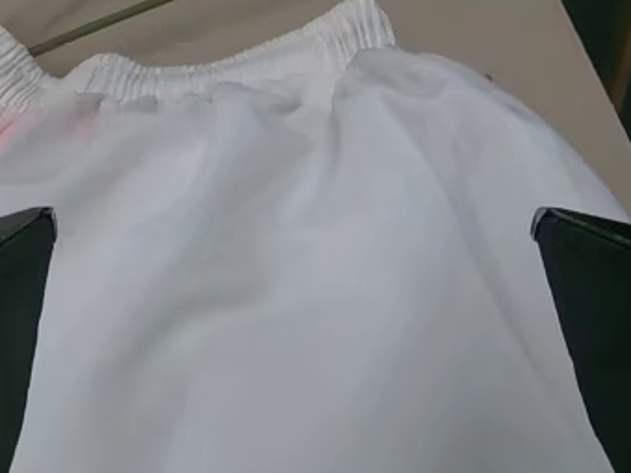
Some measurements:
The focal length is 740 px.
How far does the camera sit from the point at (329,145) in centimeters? 23.8 cm
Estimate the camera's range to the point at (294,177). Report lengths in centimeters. 23.2 cm
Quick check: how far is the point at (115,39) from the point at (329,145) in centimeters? 12.0 cm
